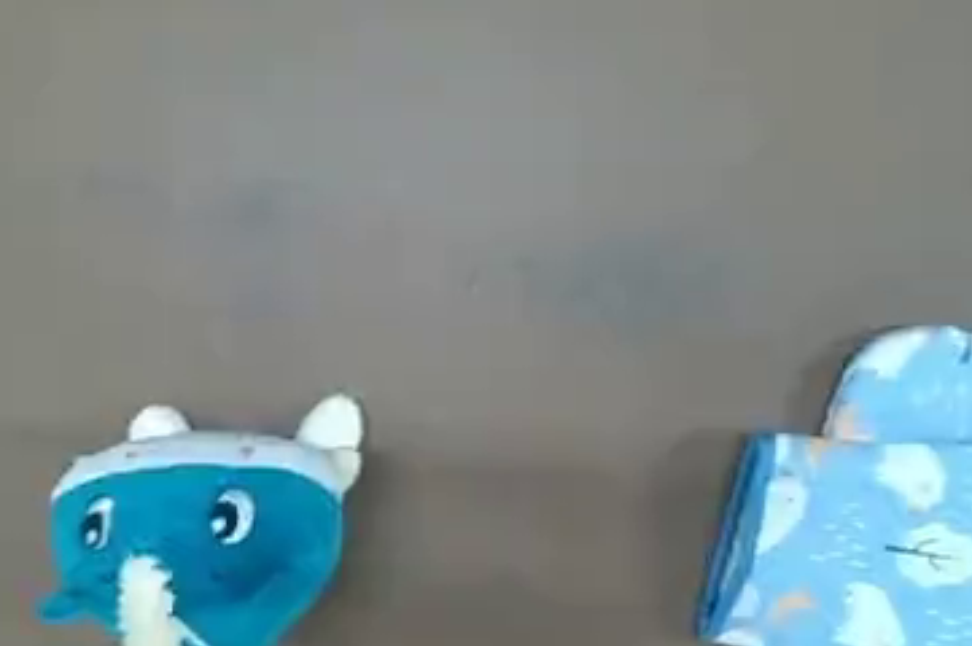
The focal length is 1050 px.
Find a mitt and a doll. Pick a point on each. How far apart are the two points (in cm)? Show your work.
Mitt: at (932, 598), depth ≈ 59.5 cm
Doll: at (195, 536), depth ≈ 44.8 cm
Gap in the image plane ≈ 40.4 cm
Depth gap = 59.5 - 44.8 = 14.7 cm
Total distance = sqrt(gap in the image plane^2 + depth gap^2) = sqrt(40.4^2 + 14.7^2) = 43.0 cm
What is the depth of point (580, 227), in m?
0.592
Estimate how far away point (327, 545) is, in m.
0.487
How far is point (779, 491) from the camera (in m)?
0.572
